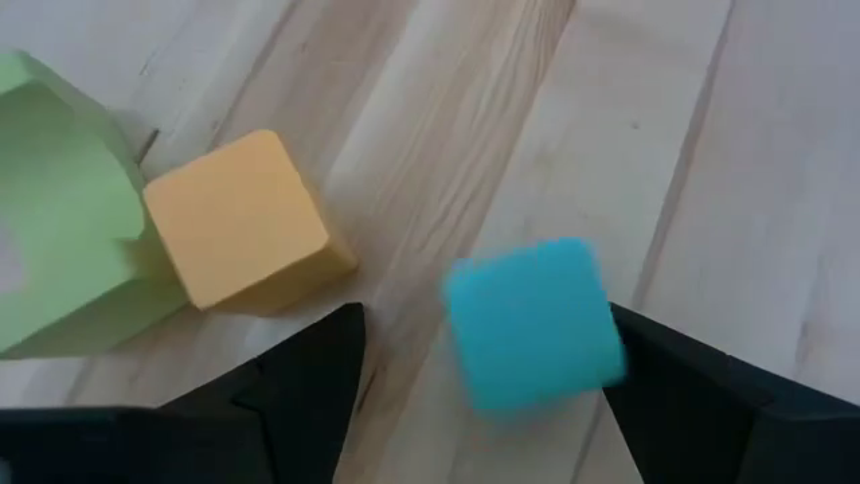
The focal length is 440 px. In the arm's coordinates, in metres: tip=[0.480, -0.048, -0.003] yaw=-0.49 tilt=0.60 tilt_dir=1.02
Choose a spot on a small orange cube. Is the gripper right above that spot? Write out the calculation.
Small orange cube: at (238, 219)
Spot straight below the gripper: (474, 322)
Offset right in the picture ≈ -0.049 m
Offset up in the picture ≈ 0.017 m
Picture right, in the arm's axes = (cos(yaw), sin(yaw)) = (cos(-0.49), sin(-0.49)) = (0.882, -0.471)
Picture up, in the arm's axes = (-sin(yaw), cos(yaw)) = (0.471, 0.882)
Move = offset right * picture right + offset up * picture up = -0.049 * (0.882, -0.471) + 0.017 * (0.471, 0.882) = (-0.035, 0.038) m
New position = tip + move = (0.480, -0.048) + (-0.035, 0.038) = (0.445, -0.010) m
Length of the move = sqrt((-0.035)^2 + 0.038^2) = 0.052 m
Lined up (within 0.02 m)? 0.052 >= 0.02, so no
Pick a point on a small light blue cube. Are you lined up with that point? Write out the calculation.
Small light blue cube: at (532, 323)
Spot straight below the gripper: (474, 322)
Offset right in the picture ≈ 0.006 m
Offset up in the picture ≈ -0.003 m
Picture right, in the arm's axes = (cos(yaw), sin(yaw)) = (cos(-0.49), sin(-0.49)) = (0.882, -0.471)
Picture up, in the arm's axes = (-sin(yaw), cos(yaw)) = (0.471, 0.882)
Move = offset right * picture right + offset up * picture up = 0.006 * (0.882, -0.471) + (-0.003) * (0.471, 0.882) = (0.004, -0.005) m
New position = tip + move = (0.480, -0.048) + (0.004, -0.005) = (0.484, -0.053) m
Length of the move = sqrt(0.004^2 + (-0.005)^2) = 0.006 m
Lined up (within 0.02 m)? 0.006 < 0.02, so yes
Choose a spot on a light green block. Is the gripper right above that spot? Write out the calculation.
Light green block: at (61, 234)
Spot straight below the gripper: (474, 322)
Offset right in the picture ≈ -0.098 m
Offset up in the picture ≈ 0.019 m
Picture right, in the arm's axes = (cos(yaw), sin(yaw)) = (cos(-0.49), sin(-0.49)) = (0.882, -0.471)
Picture up, in the arm's axes = (-sin(yaw), cos(yaw)) = (0.471, 0.882)
Move = offset right * picture right + offset up * picture up = -0.098 * (0.882, -0.471) + 0.019 * (0.471, 0.882) = (-0.077, 0.063) m
New position = tip + move = (0.480, -0.048) + (-0.077, 0.063) = (0.403, 0.015) m
Length of the move = sqrt((-0.077)^2 + 0.063^2) = 0.099 m
Lined up (within 0.02 m)? 0.099 >= 0.02, so no
